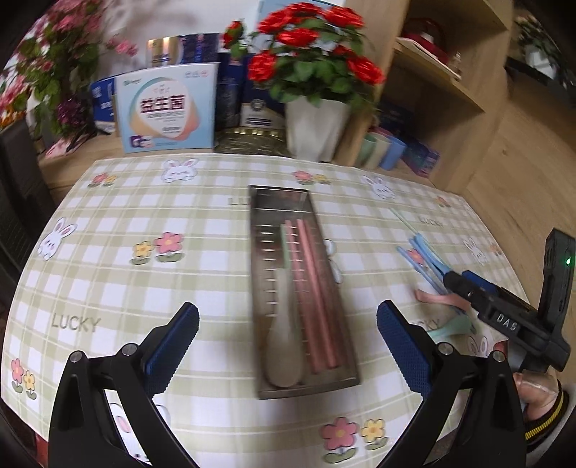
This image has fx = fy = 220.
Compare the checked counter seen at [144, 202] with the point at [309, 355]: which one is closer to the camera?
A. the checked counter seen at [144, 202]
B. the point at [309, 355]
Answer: B.
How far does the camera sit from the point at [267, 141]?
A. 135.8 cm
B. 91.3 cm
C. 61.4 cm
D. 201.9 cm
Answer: C.
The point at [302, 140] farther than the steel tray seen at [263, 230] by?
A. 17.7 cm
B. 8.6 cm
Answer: A.
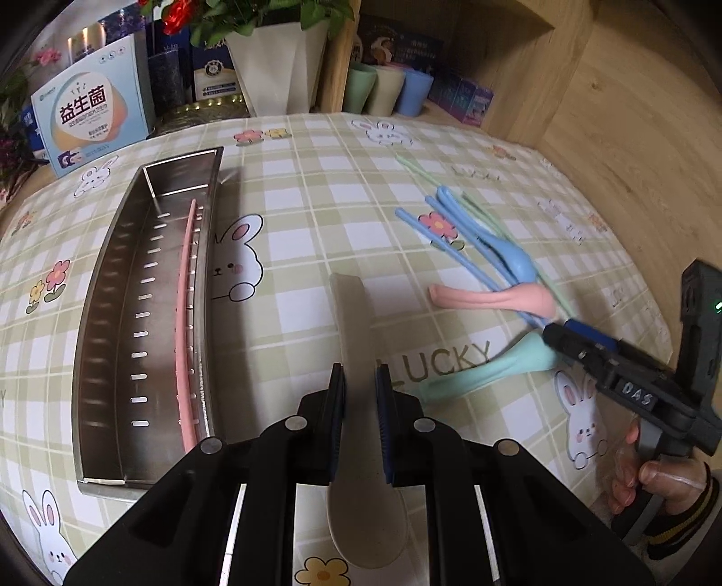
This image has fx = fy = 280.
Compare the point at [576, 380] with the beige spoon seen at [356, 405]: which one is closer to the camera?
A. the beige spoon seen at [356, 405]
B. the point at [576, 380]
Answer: A.
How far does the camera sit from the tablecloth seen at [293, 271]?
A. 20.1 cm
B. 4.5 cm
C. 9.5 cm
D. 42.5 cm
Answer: A.
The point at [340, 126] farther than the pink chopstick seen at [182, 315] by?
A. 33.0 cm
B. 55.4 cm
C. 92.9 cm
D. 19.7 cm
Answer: D.
